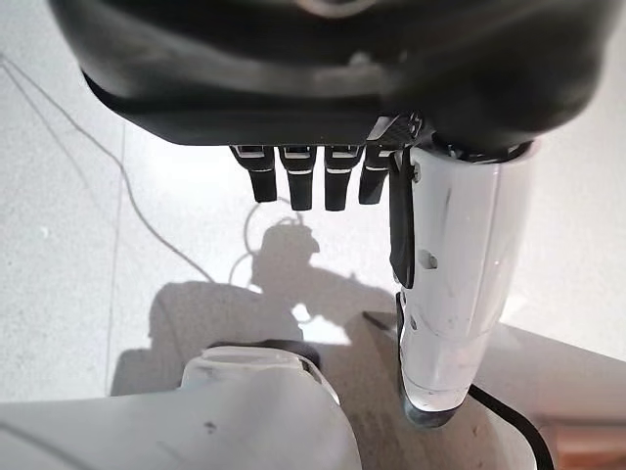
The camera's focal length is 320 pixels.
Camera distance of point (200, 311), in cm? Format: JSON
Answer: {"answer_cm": 48.8}
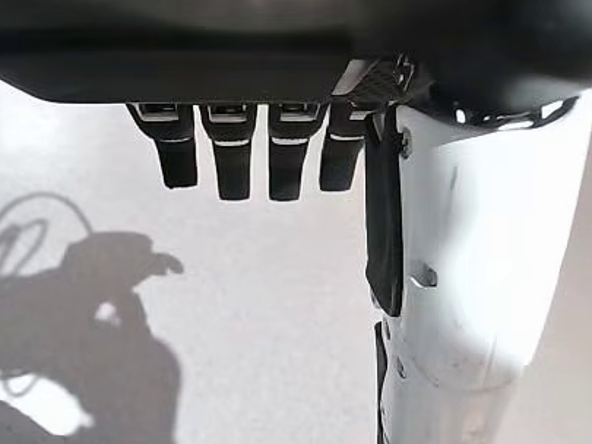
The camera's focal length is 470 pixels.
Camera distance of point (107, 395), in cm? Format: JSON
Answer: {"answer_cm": 47.4}
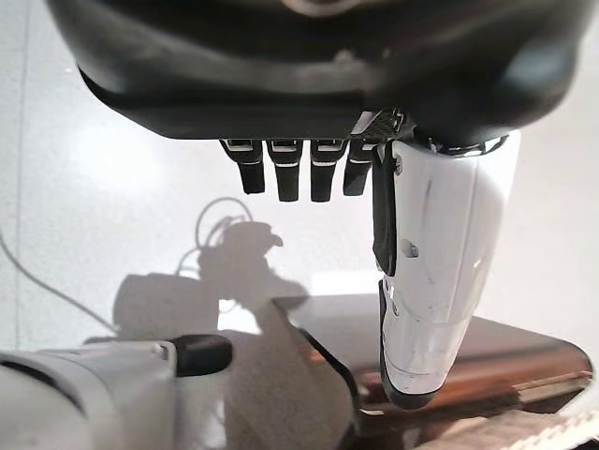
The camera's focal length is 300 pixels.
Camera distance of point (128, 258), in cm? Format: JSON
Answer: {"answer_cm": 51.5}
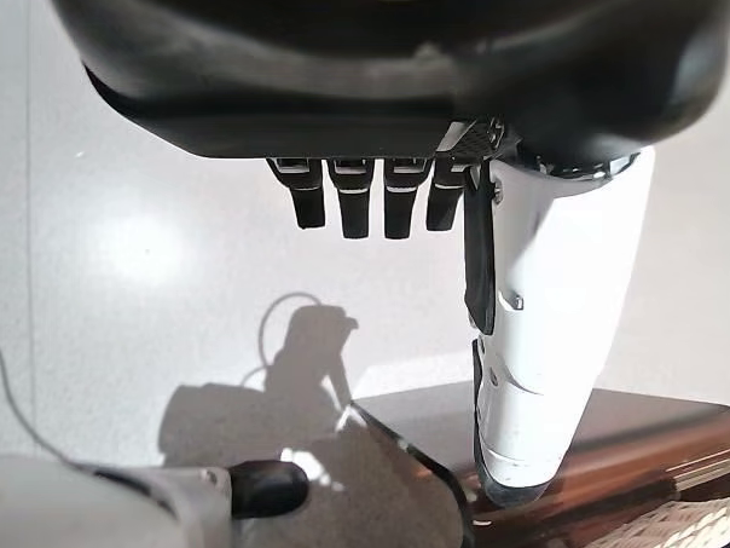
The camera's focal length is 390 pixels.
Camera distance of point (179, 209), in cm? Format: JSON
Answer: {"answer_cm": 62.1}
